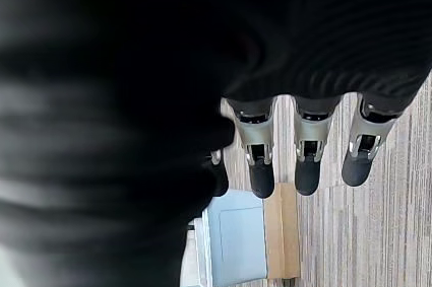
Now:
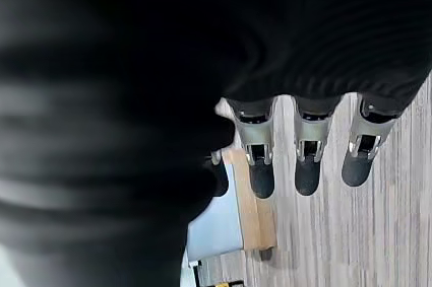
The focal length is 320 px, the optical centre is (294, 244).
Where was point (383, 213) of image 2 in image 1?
[415, 262]
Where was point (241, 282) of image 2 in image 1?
out of view
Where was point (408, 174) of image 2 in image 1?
out of view
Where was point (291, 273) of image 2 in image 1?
out of view
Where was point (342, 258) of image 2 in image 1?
out of view
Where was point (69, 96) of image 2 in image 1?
on the gripper
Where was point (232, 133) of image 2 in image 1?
on the gripper
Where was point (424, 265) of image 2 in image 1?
out of view
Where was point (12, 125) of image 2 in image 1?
on the gripper
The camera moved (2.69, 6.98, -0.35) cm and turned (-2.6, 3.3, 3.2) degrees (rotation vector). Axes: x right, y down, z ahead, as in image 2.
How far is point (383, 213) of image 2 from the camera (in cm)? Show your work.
Same point in image 1: (415, 262)
Lens distortion: small
Corrected for the turn = (415, 262) rotated by (2.6, -3.3, -3.2) degrees = (395, 241)
Disparity in y = 241 − 213 = 28 px
Pixels from centre = 241 − 244 = -3 px
Depth = (focal length × move down − pixels from centre × move ahead) ÷ disparity = (320 × 6.98 − (-3) × (-0.35)) ÷ 28 = (2233.6 − 1.05) ÷ 28 = 2232.55 ÷ 28 = 79.7 cm
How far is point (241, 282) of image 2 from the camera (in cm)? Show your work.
Same point in image 1: out of view, so can't triangulate
Depth by eye ≈ 188.9 cm
